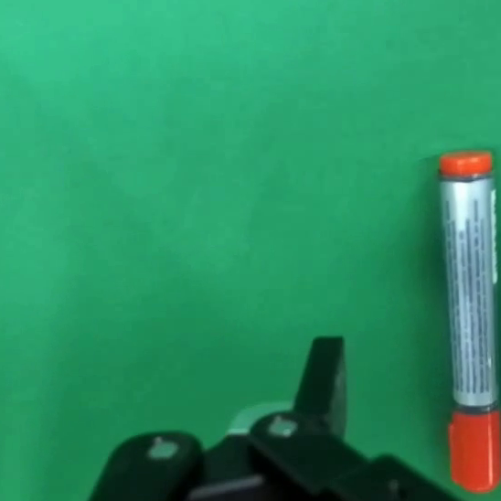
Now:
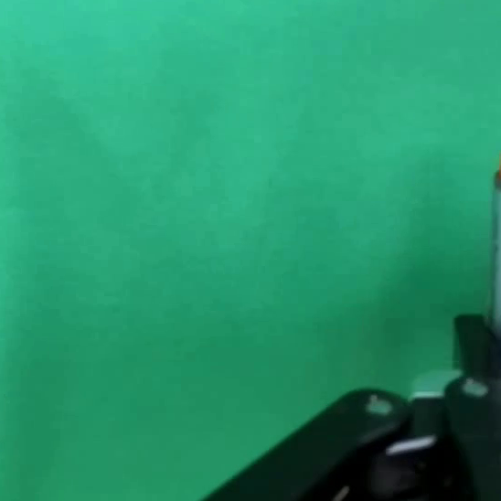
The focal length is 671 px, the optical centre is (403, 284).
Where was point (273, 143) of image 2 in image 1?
[246, 188]
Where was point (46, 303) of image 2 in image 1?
[76, 322]
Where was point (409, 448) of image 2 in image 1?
on the gripper
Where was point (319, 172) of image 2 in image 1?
[283, 208]
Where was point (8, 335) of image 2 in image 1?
[48, 348]
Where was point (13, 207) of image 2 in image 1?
[48, 247]
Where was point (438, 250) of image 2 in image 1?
[383, 267]
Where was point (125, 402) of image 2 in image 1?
[142, 400]
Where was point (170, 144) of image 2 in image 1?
[166, 193]
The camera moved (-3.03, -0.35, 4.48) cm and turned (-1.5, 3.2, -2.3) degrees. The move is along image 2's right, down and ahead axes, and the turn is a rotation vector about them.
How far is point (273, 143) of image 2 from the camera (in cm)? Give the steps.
Match in image 1: (246, 188)
Lens distortion: small
Without the rotation = (246, 188) rotated by (1.5, -3.2, 2.3) degrees = (210, 161)
Parallax in x = 210 - 273 = -63 px
Pixels from centre = 210 - 403 = -193 px
Depth = (focal length · move right - pixels from centre · move ahead) / parallax = (671 · (-3.03) - (-193) · 4.48) / (-63) = (-2033.13 - (-864.64)) / (-63) = -1168.49 / (-63) = 18.5 cm
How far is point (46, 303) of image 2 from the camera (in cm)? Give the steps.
Match in image 1: (76, 322)
Lens distortion: small
Without the rotation = (76, 322) rotated by (1.5, -3.2, 2.3) degrees = (28, 291)
Parallax in x = 28 - 46 = -18 px
Pixels from centre = 28 - 403 = -375 px
Depth = (focal length · move right - pixels from centre · move ahead) / parallax = (671 · (-3.03) - (-375) · 4.48) / (-18) = (-2033.13 - (-1680)) / (-18) = -353.13 / (-18) = 19.6 cm
